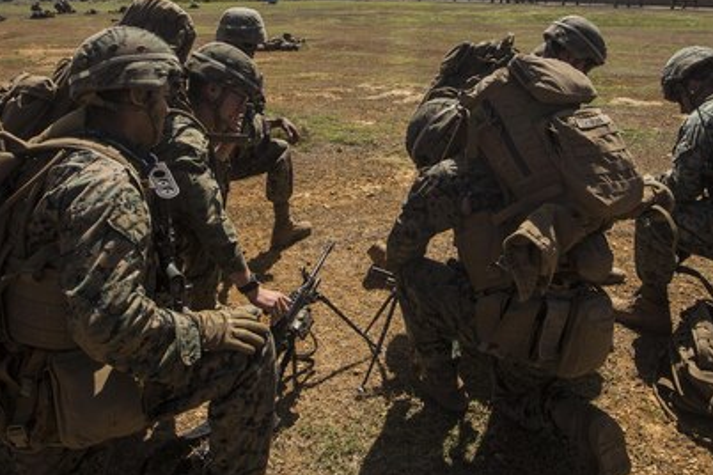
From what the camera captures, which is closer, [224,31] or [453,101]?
[453,101]

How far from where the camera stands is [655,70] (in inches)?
664

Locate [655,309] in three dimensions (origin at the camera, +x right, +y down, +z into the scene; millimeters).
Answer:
(2210, 516, 4839)

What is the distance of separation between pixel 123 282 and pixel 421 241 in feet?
5.56

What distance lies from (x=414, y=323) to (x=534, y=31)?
27.7m

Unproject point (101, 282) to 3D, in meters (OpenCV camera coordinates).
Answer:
(-0.89, 0.15, 2.43)

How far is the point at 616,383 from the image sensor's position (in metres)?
4.36

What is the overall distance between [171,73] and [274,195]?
12.4ft

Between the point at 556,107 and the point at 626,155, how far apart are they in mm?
427

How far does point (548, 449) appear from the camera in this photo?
12.5ft

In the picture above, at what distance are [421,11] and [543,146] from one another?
4403cm

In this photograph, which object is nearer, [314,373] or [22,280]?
[22,280]

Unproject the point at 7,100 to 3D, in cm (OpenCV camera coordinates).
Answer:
(-173, -70, 333)

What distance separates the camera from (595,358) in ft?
10.7

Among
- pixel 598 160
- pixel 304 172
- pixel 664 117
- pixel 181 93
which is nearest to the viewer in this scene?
pixel 598 160

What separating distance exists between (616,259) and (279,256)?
3.18m

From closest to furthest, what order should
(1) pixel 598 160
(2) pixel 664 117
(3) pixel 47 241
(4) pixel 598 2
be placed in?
(3) pixel 47 241 → (1) pixel 598 160 → (2) pixel 664 117 → (4) pixel 598 2

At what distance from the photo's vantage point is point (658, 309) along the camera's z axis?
4834 mm

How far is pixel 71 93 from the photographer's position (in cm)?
277

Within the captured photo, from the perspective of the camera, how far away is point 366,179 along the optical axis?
8.36m

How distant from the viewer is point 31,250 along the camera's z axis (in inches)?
103

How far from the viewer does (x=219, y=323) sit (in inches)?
112
